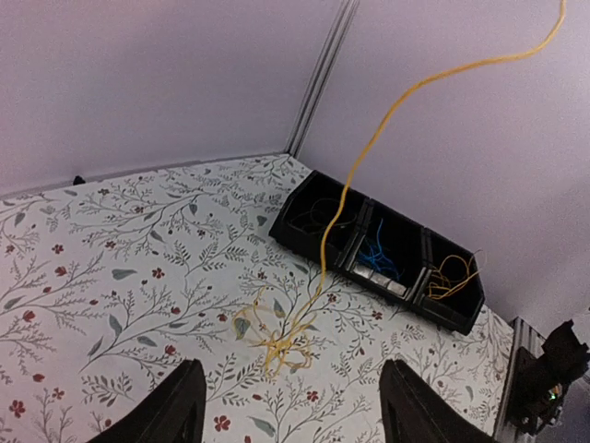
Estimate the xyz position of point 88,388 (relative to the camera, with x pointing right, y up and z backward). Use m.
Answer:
(-0.191, -0.159, -0.221)

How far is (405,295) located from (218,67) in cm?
52.2

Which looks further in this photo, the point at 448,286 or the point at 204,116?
the point at 204,116

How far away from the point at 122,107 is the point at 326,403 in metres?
0.529

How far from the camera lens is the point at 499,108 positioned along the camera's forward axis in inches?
20.42

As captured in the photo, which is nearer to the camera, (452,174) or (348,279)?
(348,279)

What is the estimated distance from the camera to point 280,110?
0.755 meters

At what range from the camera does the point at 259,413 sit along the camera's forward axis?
0.270 metres

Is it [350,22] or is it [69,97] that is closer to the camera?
[69,97]

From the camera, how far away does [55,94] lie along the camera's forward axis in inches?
13.92

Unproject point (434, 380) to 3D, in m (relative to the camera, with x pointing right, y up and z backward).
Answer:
(0.198, -0.227, -0.367)

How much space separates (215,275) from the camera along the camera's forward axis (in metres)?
0.402

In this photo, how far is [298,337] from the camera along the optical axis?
0.366 metres

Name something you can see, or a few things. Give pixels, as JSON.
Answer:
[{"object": "strand", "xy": [347, 185]}]

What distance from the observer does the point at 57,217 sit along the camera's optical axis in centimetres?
36.5

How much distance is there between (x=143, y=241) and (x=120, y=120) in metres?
0.228

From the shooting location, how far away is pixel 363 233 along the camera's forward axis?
46.5 centimetres

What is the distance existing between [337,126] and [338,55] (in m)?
0.187
